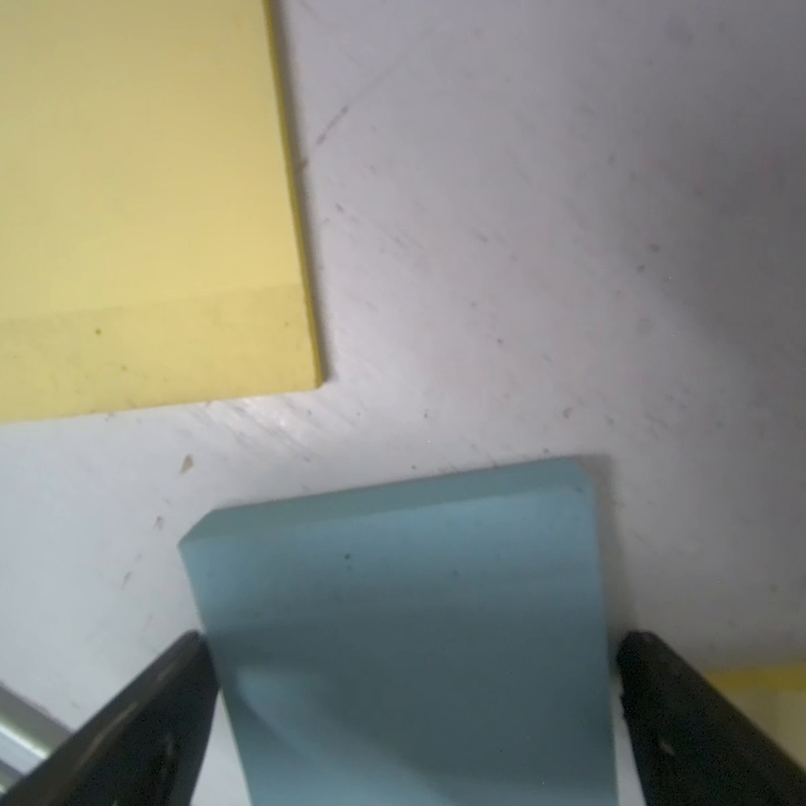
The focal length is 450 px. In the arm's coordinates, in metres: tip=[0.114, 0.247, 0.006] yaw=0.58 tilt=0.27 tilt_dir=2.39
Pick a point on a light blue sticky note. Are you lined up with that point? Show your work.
Light blue sticky note: at (400, 608)
Going straight down, the gripper lands at: (408, 658)
Gap right in the picture ≈ -0.001 m
Gap up in the picture ≈ 0.016 m
Picture right, in the arm's axes = (cos(yaw), sin(yaw)) = (cos(0.58), sin(0.58)) = (0.836, 0.548)
Picture up, in the arm's axes = (-sin(yaw), cos(yaw)) = (-0.548, 0.836)
Move = gap right × picture right + gap up × picture up = -0.001 × (0.836, 0.548) + 0.016 × (-0.548, 0.836) = (-0.010, 0.013) m
Target = tip + move = (0.114, 0.247) + (-0.010, 0.013) = (0.104, 0.260) m
Length of the move = √((-0.010)² + 0.013²) = 0.016 m
Lined up (within 0.02 m)? 0.016 < 0.02, so yes
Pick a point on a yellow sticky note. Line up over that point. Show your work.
Yellow sticky note: at (69, 144)
Going straight down, the gripper lands at: (408, 658)
Gap right in the picture ≈ -0.061 m
Gap up in the picture ≈ 0.094 m
Picture right, in the arm's axes = (cos(yaw), sin(yaw)) = (cos(0.58), sin(0.58)) = (0.836, 0.548)
Picture up, in the arm's axes = (-sin(yaw), cos(yaw)) = (-0.548, 0.836)
Move = gap right × picture right + gap up × picture up = -0.061 × (0.836, 0.548) + 0.094 × (-0.548, 0.836) = (-0.103, 0.045) m
Target = tip + move = (0.114, 0.247) + (-0.103, 0.045) = (0.011, 0.292) m
Length of the move = √((-0.103)² + 0.045²) = 0.112 m
Already lined up (within 0.02 m)? 0.112 ≥ 0.02, so no
